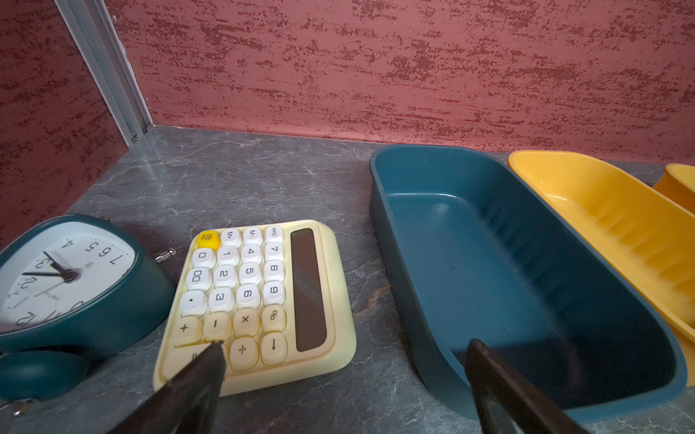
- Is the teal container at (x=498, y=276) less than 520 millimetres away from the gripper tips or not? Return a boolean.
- True
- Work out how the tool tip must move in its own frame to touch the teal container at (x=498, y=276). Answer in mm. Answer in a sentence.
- The hand-frame displacement from the fingertips to the teal container at (x=498, y=276) is 153 millimetres right, 73 millimetres down and 129 millimetres forward.
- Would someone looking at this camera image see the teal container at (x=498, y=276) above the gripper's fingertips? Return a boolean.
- True.
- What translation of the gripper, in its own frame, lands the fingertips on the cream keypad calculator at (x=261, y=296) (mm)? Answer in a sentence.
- Move 62 millimetres left, 46 millimetres down and 76 millimetres forward.
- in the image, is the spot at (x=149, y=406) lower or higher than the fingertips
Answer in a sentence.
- The spot at (x=149, y=406) is lower in the image.
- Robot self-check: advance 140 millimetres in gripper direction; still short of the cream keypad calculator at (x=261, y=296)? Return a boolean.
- False
